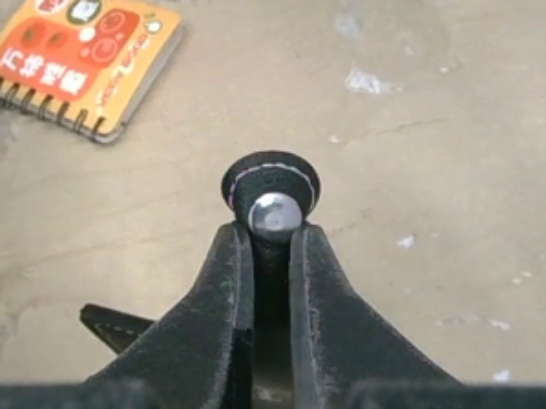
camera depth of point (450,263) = 35.2 cm.
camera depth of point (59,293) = 39.8 cm.
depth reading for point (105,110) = 41.7 cm.
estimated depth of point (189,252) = 38.7 cm.
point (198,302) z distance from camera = 10.4 cm.
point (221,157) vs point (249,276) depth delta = 28.7 cm.
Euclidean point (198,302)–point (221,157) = 30.1 cm.
